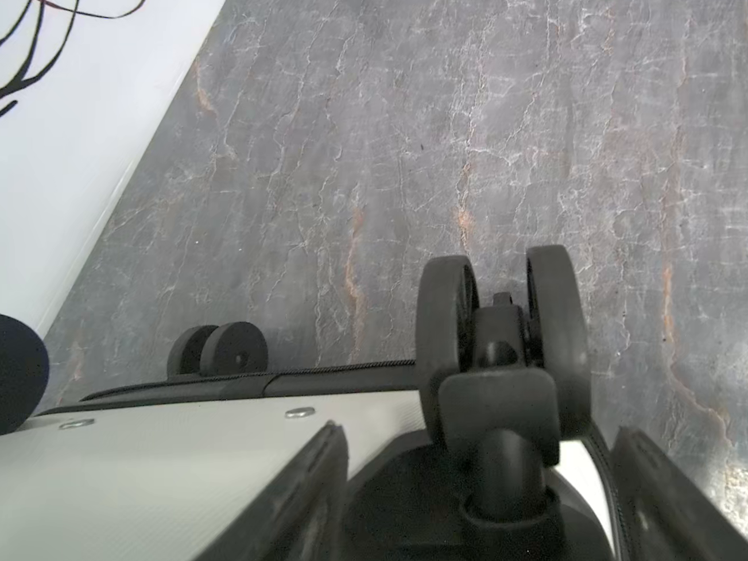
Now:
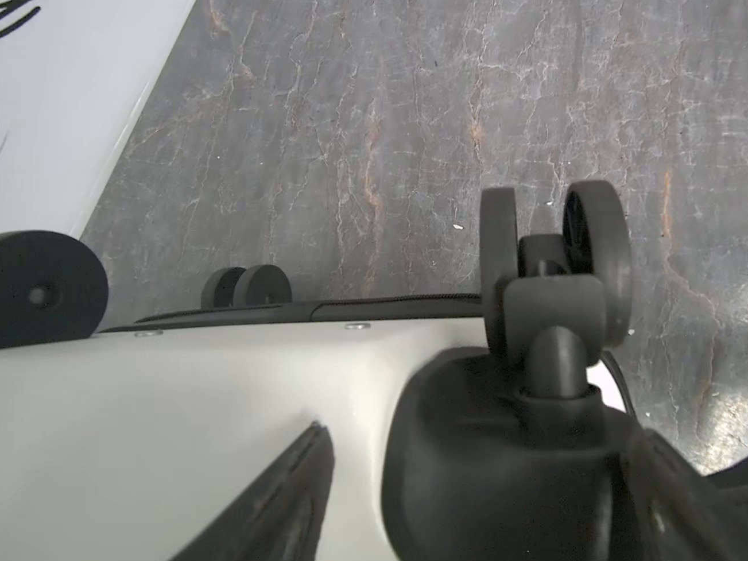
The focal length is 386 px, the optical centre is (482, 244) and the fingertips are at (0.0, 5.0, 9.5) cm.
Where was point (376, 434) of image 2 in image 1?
out of view
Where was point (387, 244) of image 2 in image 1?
[367, 341]
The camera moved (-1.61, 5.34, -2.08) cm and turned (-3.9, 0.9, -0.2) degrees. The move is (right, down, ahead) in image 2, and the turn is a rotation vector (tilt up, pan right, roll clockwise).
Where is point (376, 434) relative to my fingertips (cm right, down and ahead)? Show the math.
Match in image 1: out of view, so can't triangulate
Depth by eye: about 10.2 cm
Right of the camera: about -2.8 cm
Down from the camera: about 4.7 cm
Offset = (right, down, depth) - fingertips = (-2.8, 4.7, 10.2) - (0.0, 5.0, 9.5) = (-2.8, -0.3, 0.7) cm
Between the fingers? maybe
